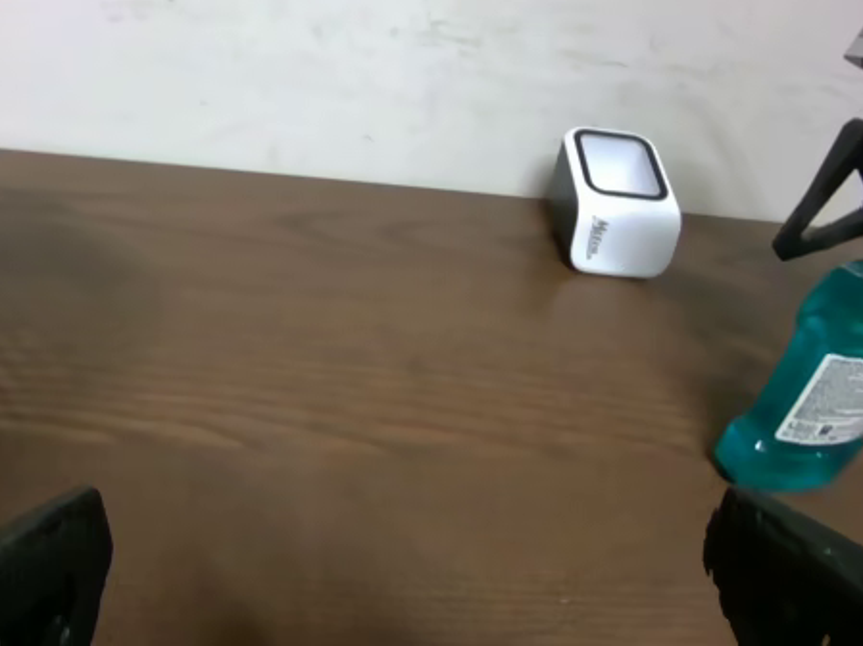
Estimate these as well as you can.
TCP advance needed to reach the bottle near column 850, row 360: 172 mm.
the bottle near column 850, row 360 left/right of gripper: Right.
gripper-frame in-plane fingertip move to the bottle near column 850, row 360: 204 mm to the right, then 77 mm down.
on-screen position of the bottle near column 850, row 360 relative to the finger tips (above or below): Above.
